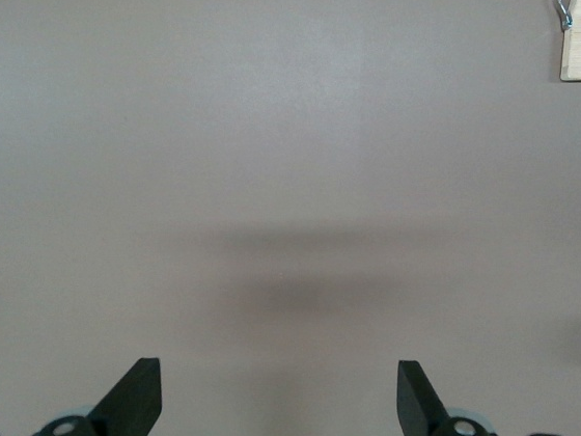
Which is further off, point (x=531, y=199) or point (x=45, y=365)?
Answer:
point (x=45, y=365)
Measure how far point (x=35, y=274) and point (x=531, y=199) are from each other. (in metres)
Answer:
0.713m
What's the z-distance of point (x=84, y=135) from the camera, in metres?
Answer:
0.559m
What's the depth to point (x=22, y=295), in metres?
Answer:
0.611m
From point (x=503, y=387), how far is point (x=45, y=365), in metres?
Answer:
0.695m
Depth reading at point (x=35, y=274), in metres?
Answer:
0.603m
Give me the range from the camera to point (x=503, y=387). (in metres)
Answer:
0.577m
